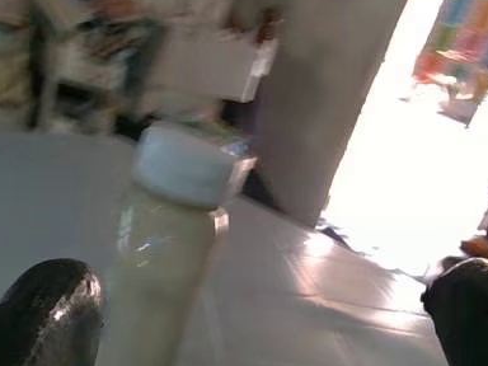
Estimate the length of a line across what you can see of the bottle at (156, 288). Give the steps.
Actual size ~ 3.7 cm
Edge pixels: (109, 272), (194, 302)
Size in pixels = sqrt((194 - 109)**2 + (302 - 272)**2) = 90 px
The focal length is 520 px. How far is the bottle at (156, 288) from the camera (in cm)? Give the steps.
Distance from the camera = focal length * actual size / size in pixels = 520 * 3.7 / 90 = 21.4 cm
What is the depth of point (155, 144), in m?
0.19
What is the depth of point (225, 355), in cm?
34.7
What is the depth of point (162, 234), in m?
0.20
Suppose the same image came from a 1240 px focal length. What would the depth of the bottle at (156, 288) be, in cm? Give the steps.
Distance from the camera = focal length * actual size / size in pixels = 1240 * 3.7 / 90 = 51.0 cm
